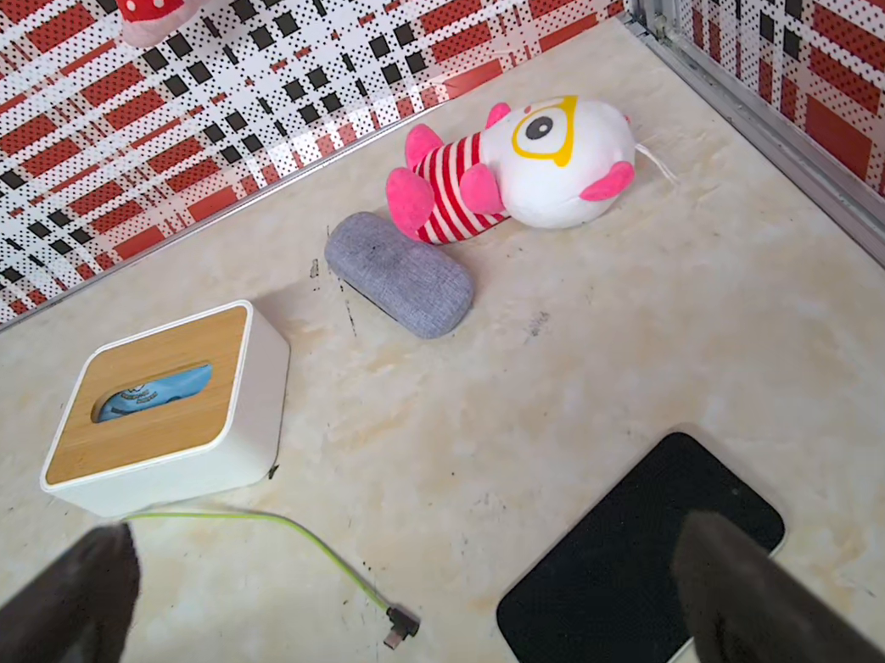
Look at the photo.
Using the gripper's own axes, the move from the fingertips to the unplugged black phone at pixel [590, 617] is 9.6 cm to the right, 20.2 cm down and 12.1 cm forward.
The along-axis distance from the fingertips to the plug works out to 14.1 cm.
